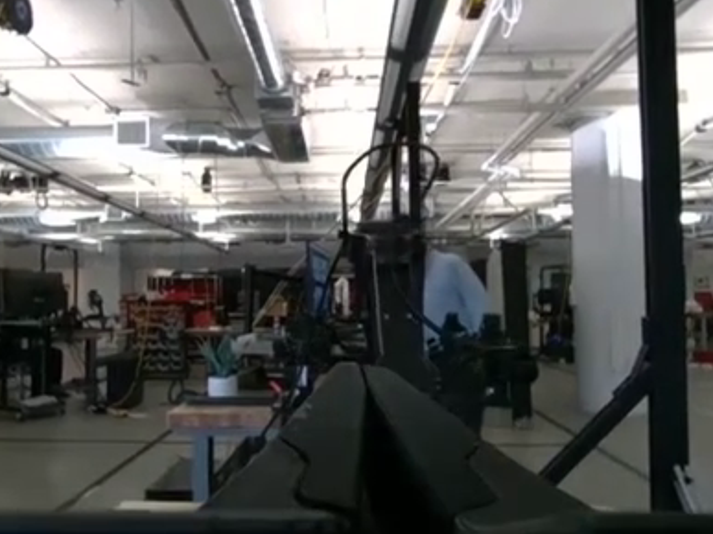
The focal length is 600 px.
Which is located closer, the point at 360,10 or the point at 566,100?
the point at 360,10

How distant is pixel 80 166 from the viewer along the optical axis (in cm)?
548.4

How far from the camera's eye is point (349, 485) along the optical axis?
62 millimetres

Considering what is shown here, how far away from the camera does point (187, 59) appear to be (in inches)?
163.61

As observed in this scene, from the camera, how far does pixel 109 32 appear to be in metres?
3.793

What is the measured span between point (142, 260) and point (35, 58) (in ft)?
7.187

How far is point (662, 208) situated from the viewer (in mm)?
787

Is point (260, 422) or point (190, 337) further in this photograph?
point (190, 337)

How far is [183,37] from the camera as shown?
3.904 m

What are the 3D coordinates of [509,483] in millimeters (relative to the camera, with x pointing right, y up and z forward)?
(16, -23, 64)

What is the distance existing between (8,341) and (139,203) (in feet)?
5.638

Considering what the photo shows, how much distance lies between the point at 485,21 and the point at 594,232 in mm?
2270

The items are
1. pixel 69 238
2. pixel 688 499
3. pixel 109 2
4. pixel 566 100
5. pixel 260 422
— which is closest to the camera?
pixel 688 499

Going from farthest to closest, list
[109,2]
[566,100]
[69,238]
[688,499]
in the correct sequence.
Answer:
1. [69,238]
2. [566,100]
3. [109,2]
4. [688,499]

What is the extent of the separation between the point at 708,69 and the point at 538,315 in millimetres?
2381

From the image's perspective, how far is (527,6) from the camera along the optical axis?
3685 mm

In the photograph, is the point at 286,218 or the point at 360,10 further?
the point at 286,218

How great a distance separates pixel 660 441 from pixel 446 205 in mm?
5008

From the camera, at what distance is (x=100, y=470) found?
356.0 cm

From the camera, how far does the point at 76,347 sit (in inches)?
208.89

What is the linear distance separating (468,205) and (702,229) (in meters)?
2.139

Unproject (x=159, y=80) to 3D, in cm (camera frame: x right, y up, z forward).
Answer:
(-147.7, 139.4, 440.8)

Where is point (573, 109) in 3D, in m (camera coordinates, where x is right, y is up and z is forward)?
(1.716, 1.248, 4.912)
